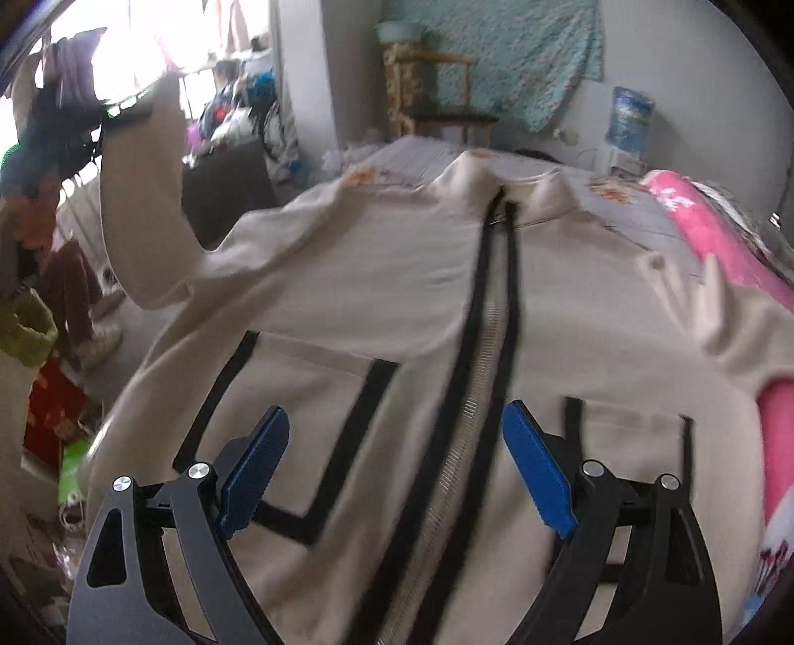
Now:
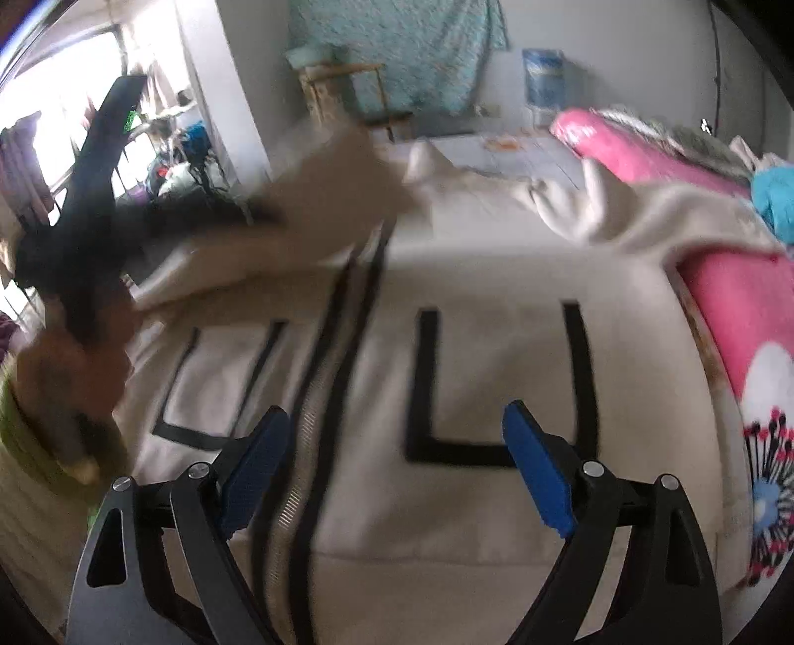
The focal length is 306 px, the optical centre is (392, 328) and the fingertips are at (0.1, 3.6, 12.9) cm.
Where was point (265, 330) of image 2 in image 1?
[364, 369]
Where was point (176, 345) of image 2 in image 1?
[220, 345]
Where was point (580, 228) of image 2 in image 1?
[697, 328]
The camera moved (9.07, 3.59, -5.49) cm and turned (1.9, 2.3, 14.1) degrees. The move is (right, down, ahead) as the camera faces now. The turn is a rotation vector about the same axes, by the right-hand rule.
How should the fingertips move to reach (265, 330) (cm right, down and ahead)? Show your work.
In image 1: (364, 369)
Lens distortion: too large to triangulate
Estimated depth: about 24.8 cm
Right of the camera: about -11.0 cm
Down from the camera: about 0.2 cm
Offset = (right, down, depth) - fingertips = (-11.0, 0.2, 24.8) - (0.1, 3.6, 12.9) = (-11.1, -3.4, 11.9) cm
If I closed now, would that point be between the fingertips? no
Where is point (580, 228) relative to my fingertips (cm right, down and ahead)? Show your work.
In image 1: (697, 328)
Lens distortion: too large to triangulate
Estimated depth: about 24.3 cm
Right of the camera: about 18.0 cm
Down from the camera: about -9.6 cm
Offset = (right, down, depth) - fingertips = (18.0, -9.6, 24.3) - (0.1, 3.6, 12.9) = (17.9, -13.2, 11.4) cm
If I closed now, would that point be between the fingertips? no
